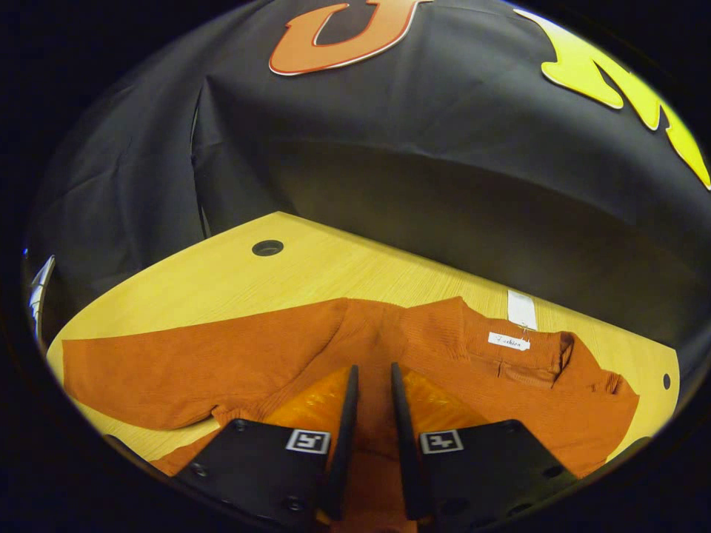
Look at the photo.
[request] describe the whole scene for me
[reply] A rust-orange knit garment is spread out on a light wood-look table, with a white label at its neckline and a white tag beside it. Two black gripper fingers with square printed markers reach in from the bottom. Behind the table is black draped fabric with big orange and yellow letter-like shapes on it.
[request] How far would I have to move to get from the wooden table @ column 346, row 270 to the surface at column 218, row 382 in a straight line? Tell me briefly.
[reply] About 26.7 cm apart.
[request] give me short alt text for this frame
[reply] Fisheye view of a gripper over an orange knit top laid on a light wood table.
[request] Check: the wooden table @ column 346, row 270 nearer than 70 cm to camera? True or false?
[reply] true
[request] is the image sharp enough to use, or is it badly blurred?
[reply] Reasonably sharp, with fisheye distortion
